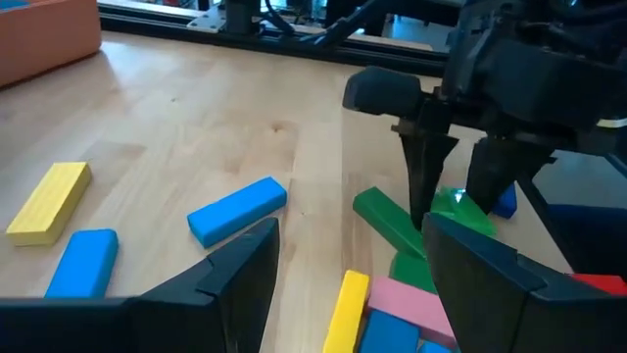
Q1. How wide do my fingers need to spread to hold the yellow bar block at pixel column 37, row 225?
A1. 3cm

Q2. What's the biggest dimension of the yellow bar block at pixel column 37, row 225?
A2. 7cm

